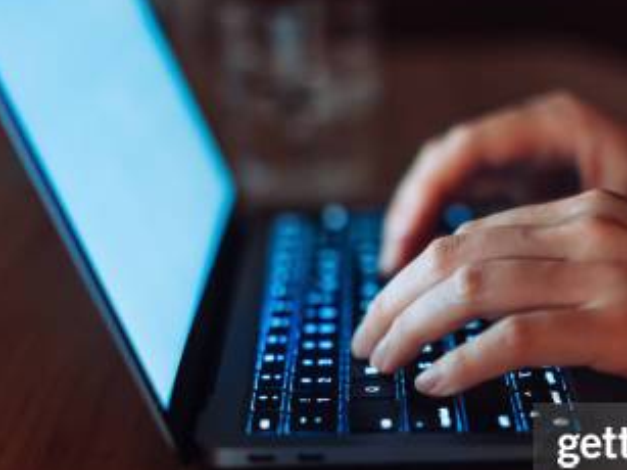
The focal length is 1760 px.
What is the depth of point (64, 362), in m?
0.594
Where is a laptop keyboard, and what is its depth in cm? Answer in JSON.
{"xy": [325, 362], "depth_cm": 55.4}
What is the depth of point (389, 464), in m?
0.511
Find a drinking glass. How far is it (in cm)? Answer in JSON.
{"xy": [301, 92], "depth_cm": 88.0}
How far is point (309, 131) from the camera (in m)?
0.869
